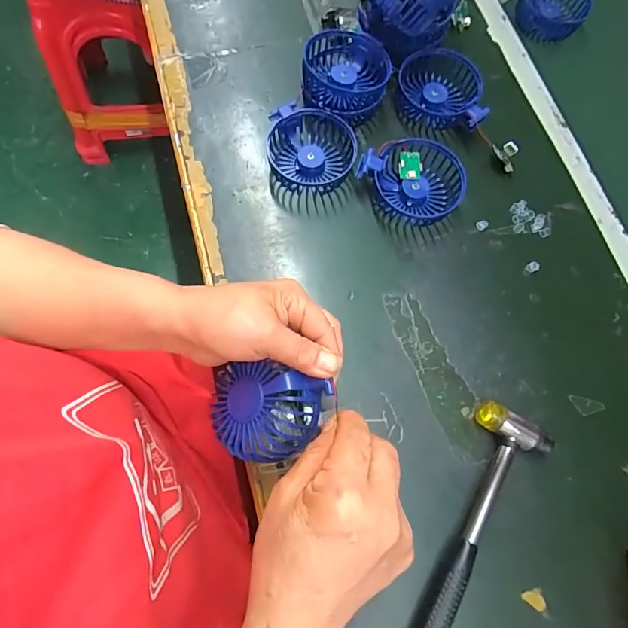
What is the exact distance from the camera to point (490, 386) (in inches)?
15.43

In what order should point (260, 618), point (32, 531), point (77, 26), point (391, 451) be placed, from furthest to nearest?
point (77, 26), point (391, 451), point (260, 618), point (32, 531)

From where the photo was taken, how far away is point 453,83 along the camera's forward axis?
0.473 m

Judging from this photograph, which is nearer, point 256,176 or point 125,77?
point 256,176

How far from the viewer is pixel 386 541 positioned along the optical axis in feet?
0.726

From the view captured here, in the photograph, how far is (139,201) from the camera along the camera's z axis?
119.0 centimetres

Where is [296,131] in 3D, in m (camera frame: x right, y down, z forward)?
(-0.019, -0.191, 0.443)

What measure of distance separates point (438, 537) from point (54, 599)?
272 millimetres

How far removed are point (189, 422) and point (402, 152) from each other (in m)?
0.362

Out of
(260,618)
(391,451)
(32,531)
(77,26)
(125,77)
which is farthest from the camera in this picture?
(125,77)

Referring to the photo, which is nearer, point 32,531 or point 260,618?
point 32,531

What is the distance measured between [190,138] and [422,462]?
1.292 feet

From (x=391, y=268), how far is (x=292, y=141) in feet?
0.565

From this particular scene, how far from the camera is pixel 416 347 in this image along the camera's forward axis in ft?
1.310

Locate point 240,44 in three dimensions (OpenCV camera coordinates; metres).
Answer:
(-0.085, -0.312, 0.486)

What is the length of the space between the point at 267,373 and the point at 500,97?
41.0 centimetres

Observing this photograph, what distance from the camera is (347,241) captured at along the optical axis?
42.6cm

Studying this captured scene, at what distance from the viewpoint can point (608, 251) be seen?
43.6cm

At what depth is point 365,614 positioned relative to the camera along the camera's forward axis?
0.334 m

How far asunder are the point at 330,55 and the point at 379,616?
52.9 centimetres

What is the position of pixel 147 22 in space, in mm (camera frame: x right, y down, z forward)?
(-194, -341, 490)

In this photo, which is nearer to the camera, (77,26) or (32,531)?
(32,531)

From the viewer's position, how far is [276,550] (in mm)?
221
